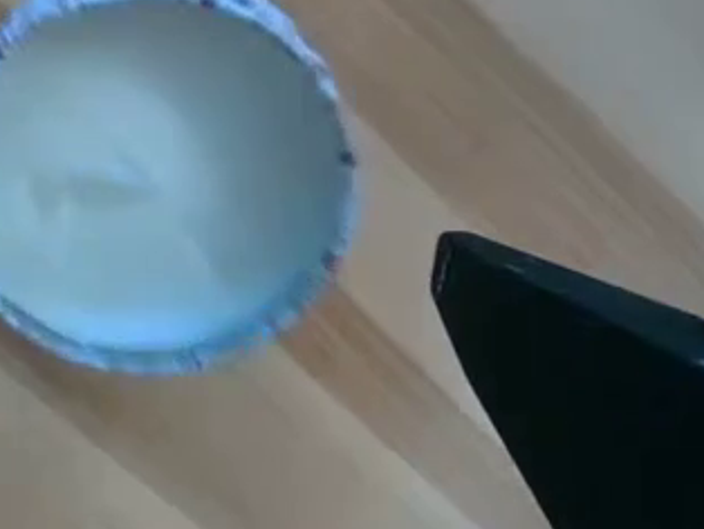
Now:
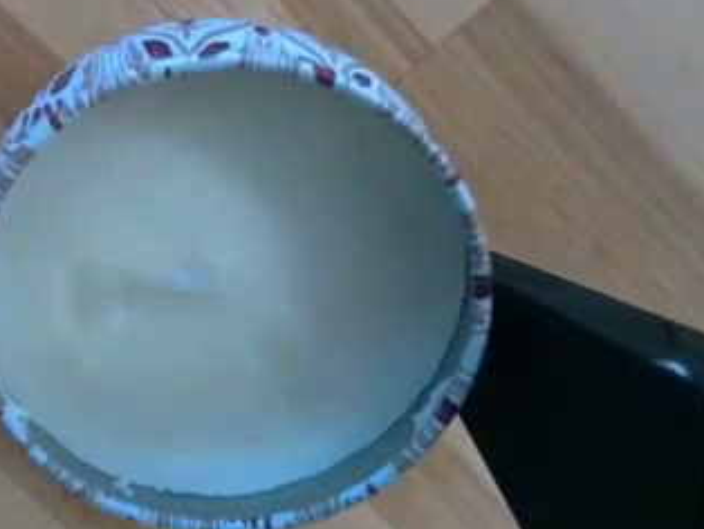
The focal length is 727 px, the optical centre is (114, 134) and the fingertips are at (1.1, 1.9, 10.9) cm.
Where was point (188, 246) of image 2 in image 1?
[120, 148]
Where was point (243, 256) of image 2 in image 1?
[165, 154]
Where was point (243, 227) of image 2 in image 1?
[156, 128]
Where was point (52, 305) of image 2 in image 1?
[17, 204]
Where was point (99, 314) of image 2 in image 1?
[57, 209]
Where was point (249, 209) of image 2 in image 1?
[159, 112]
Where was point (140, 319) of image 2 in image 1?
[90, 212]
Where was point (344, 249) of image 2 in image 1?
[238, 140]
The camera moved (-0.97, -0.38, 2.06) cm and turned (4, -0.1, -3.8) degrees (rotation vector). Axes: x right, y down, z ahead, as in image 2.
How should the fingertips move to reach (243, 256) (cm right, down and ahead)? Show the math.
Match in image 1: (165, 154)
Lens distortion: small
With the camera's turn undone = (165, 154) rotated by (-4, 0.1, 3.8) degrees = (163, 208)
Parallax in x = 163 - 243 = -80 px
Pixels from centre = 163 - 114 = 49 px
Depth = (focal length * move right - pixels from centre * move ahead) / parallax = (727 * (-0.97) - 49 * 2.06) / (-80) = (-705.19 - 100.94) / (-80) = -806.13 / (-80) = 10.1 cm
Right of the camera = (x - centre x) * depth / focal length = (243 - 114) * 10.1 / 727 = 1.8 cm
Down from the camera = (y - centre y) * depth / focal length = (256 - 134) * 10.1 / 727 = 1.7 cm
Offset = (right, down, depth) - fingertips = (1.8, 1.7, 10.1) - (1.1, 1.9, 10.9) = (0.7, -0.2, -0.8) cm
Between the fingers? yes
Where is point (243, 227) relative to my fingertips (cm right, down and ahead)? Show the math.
Match in image 1: (156, 128)
Lens distortion: small
With the camera's turn undone = (156, 128) rotated by (-4, 0.1, 3.8) degrees = (156, 182)
Parallax in x = 156 - 243 = -87 px
Pixels from centre = 156 - 114 = 42 px
Depth = (focal length * move right - pixels from centre * move ahead) / parallax = (727 * (-0.97) - 42 * 2.06) / (-87) = (-705.19 - 86.52) / (-87) = -791.71 / (-87) = 9.1 cm
Right of the camera = (x - centre x) * depth / focal length = (243 - 114) * 9.1 / 727 = 1.6 cm
Down from the camera = (y - centre y) * depth / focal length = (227 - 134) * 9.1 / 727 = 1.2 cm
Offset = (right, down, depth) - fingertips = (1.6, 1.2, 9.1) - (1.1, 1.9, 10.9) = (0.5, -0.7, -1.8) cm
Between the fingers? maybe
